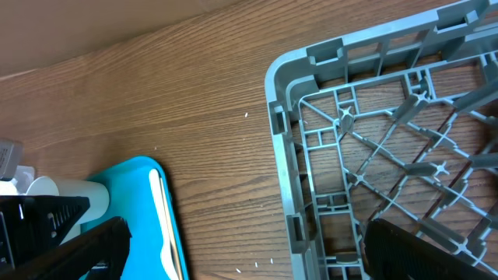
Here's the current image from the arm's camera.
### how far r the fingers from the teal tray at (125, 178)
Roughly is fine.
36 cm

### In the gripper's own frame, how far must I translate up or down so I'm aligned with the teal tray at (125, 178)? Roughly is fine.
Down 15 cm

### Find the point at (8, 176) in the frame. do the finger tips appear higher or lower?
Lower

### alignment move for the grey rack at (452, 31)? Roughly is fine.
Right 16 cm / up 7 cm

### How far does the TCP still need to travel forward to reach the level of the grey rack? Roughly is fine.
14 cm

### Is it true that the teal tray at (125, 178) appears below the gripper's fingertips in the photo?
No

